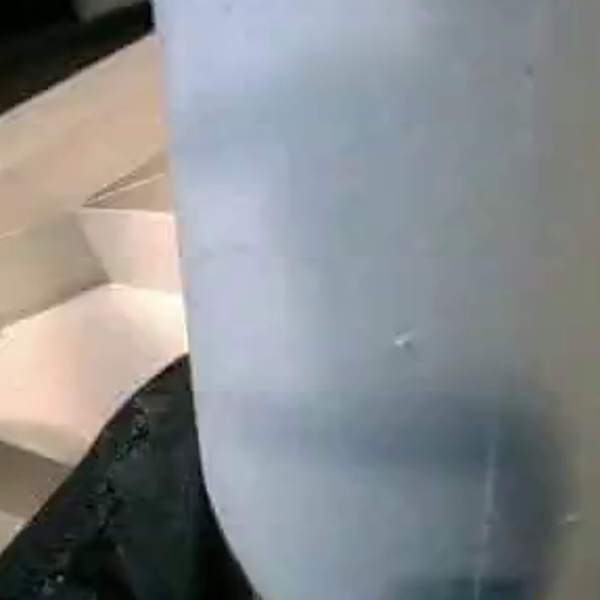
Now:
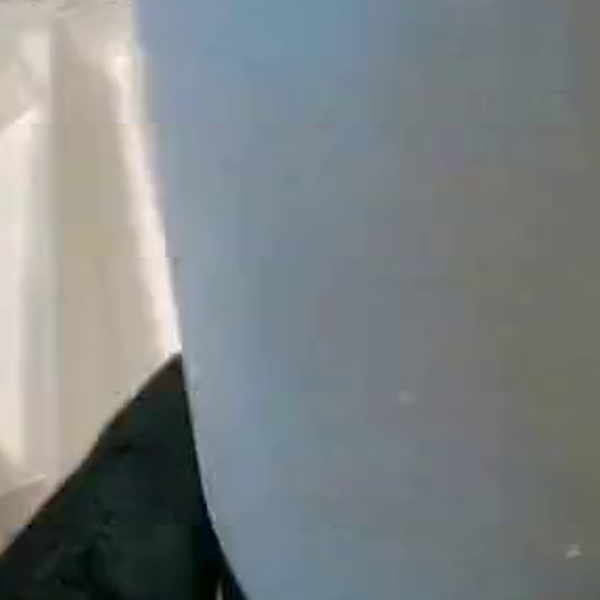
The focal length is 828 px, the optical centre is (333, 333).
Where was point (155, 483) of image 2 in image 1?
on the gripper
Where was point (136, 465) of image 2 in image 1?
on the gripper
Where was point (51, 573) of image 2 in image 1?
on the gripper
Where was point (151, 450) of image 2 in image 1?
on the gripper
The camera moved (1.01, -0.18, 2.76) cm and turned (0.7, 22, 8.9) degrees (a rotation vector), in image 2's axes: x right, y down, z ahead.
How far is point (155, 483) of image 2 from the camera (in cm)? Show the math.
Same point in image 1: it moves with the camera, so can't triangulate
Depth ≈ 6.8 cm
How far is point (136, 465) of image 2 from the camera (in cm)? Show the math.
Same point in image 1: it moves with the camera, so can't triangulate
Depth ≈ 6.9 cm
